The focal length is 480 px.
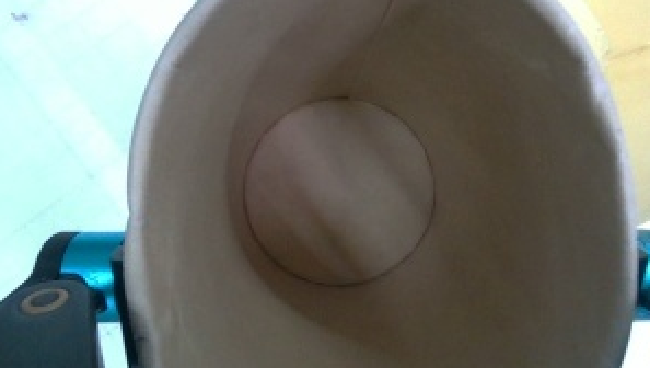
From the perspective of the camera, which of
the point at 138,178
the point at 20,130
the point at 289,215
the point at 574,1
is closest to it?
the point at 138,178

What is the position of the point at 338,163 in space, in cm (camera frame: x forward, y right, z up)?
(12.3, 0.3, 0.5)

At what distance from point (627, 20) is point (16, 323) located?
0.318m

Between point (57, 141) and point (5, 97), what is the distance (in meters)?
0.039

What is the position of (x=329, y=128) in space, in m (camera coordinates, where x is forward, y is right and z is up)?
(0.124, 0.001, 0.014)

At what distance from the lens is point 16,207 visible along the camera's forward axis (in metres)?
0.264

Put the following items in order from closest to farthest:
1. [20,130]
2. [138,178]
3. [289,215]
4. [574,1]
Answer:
[138,178] → [289,215] → [20,130] → [574,1]

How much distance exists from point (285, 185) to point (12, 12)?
240 millimetres

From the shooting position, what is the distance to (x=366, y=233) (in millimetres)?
127

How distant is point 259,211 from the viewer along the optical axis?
12.3 centimetres

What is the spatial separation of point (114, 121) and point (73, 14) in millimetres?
66

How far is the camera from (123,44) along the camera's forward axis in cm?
26.8

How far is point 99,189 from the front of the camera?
268 millimetres

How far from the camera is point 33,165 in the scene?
10.42 inches

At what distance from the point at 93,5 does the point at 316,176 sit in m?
0.219

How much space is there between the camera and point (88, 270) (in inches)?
2.88

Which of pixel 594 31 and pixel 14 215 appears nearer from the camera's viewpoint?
pixel 14 215

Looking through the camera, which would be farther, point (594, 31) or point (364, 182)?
point (594, 31)

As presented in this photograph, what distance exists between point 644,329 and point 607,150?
295 millimetres

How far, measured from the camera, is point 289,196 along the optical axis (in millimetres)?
123

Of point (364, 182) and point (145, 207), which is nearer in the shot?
point (145, 207)

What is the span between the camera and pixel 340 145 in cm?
12.3

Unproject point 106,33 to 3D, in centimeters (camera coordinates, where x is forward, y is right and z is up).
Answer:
(26.7, -12.6, 8.6)
